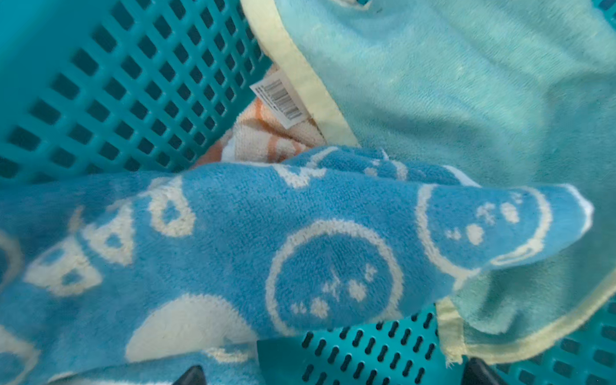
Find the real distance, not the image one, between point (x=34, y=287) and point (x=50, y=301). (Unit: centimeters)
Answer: 0.6 centimeters.
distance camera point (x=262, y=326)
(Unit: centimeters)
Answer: 11.1 centimeters.
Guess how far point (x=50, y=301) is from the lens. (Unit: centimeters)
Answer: 10.1 centimeters.
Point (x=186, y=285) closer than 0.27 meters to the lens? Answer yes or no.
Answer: Yes.
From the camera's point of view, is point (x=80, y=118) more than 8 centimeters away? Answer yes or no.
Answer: Yes.
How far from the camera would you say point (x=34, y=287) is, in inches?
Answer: 3.9 inches.
